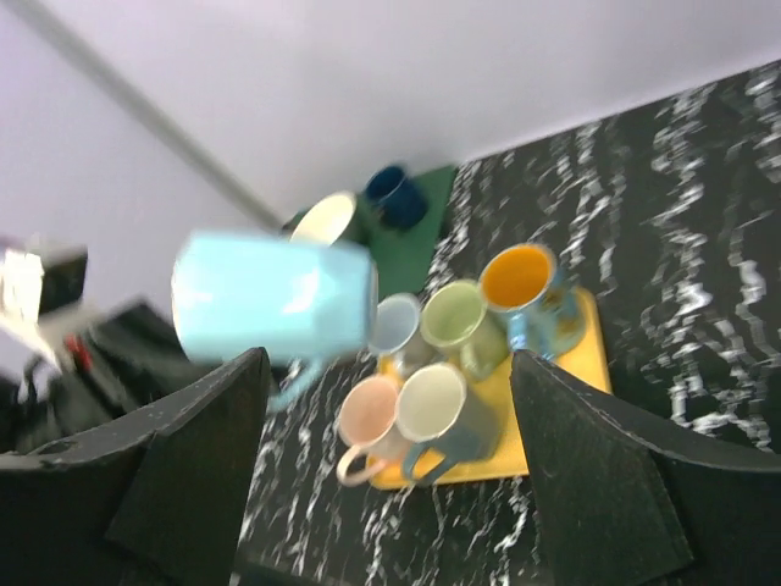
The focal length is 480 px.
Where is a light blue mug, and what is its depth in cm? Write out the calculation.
Pixel: (299, 299)
Edge pixels: (173, 313), (370, 334)
Size in the image = √((370 − 173)² + (334 − 313)²) = 198 px
Actual size ≈ 11.2 cm
Distance from the camera = focal length × actual size ÷ size in the image = 480 × 11.2 ÷ 198 = 27.2 cm
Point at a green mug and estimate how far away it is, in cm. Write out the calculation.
Pixel: (454, 314)
Edge pixels: (434, 295), (501, 361)
Size in the image = √((501 − 434)² + (361 − 295)²) = 94 px
Actual size ≈ 11.5 cm
Distance from the camera = focal length × actual size ÷ size in the image = 480 × 11.5 ÷ 94 = 58.7 cm
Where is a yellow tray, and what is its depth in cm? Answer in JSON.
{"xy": [583, 360], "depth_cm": 53.5}
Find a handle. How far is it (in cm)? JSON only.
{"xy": [356, 479], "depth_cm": 60.1}
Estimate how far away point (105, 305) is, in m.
0.854
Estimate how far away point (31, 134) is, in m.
0.794
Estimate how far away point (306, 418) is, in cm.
74.8
